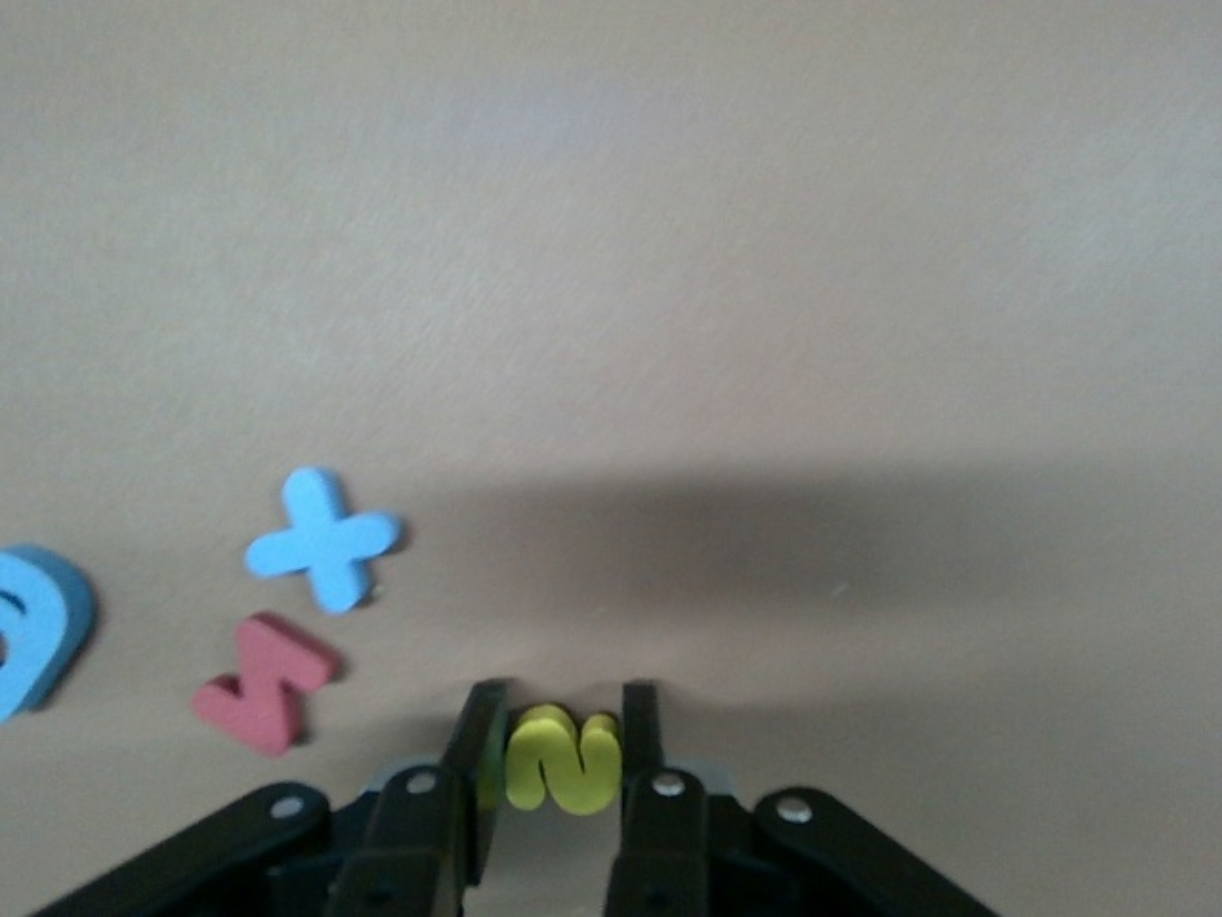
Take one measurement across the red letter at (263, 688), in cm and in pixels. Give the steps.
Actual size ≈ 2.6 cm
Opposite edges: (234, 737), (299, 629)
Size in the image = √((299 − 234)² + (737 − 629)²) = 126 px
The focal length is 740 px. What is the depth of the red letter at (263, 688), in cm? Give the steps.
Depth = focal length × actual size / size in the image = 740 × 2.6 / 126 = 15.3 cm
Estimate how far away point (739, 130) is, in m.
0.154
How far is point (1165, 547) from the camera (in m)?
0.161
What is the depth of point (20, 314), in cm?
15.6
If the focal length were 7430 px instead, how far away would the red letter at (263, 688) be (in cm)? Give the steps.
Depth = focal length × actual size / size in the image = 7430 × 2.6 / 126 = 153.3 cm
